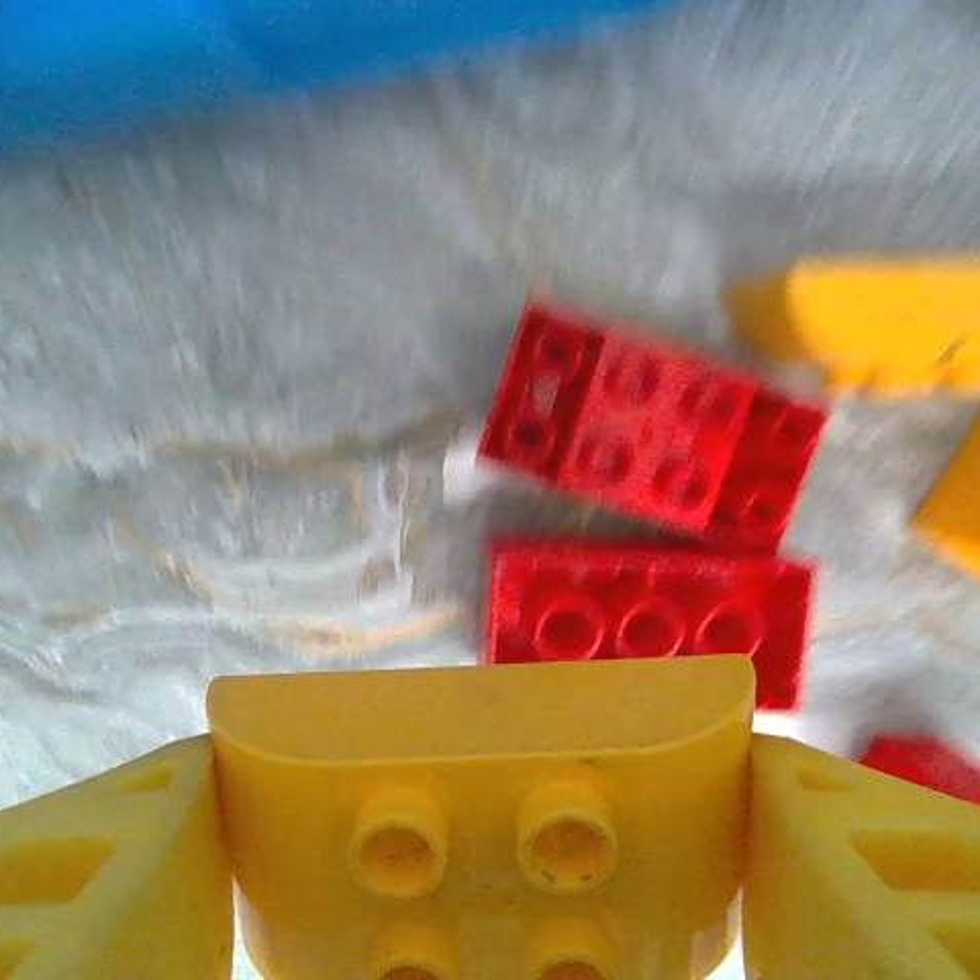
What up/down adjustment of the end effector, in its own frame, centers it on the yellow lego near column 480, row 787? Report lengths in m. up: 0.013 metres
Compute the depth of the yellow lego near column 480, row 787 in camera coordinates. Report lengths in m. about 0.077 metres
